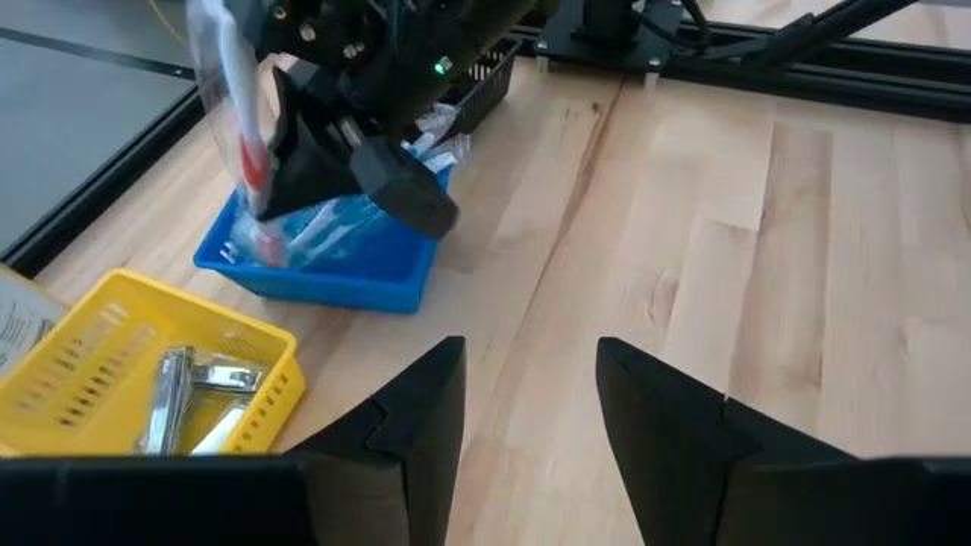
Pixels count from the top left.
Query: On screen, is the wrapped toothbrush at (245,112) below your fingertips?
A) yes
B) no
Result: B) no
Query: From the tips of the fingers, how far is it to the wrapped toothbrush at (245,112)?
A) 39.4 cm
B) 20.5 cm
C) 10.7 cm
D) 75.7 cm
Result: B) 20.5 cm
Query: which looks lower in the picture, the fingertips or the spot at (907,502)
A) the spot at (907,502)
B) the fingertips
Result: A) the spot at (907,502)
